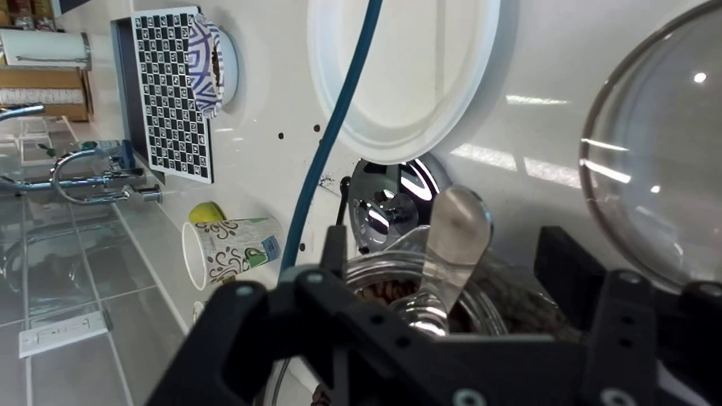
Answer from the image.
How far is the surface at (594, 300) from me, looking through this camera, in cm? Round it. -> Around 13 cm.
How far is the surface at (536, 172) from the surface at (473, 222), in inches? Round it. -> Roughly 5 in in a straight line.
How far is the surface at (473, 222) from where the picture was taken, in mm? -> I'd say 154 mm.
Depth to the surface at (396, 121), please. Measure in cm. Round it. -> It's roughly 36 cm from the lens.
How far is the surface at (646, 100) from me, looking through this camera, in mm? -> It's about 208 mm away.
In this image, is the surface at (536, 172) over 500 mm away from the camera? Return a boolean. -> false
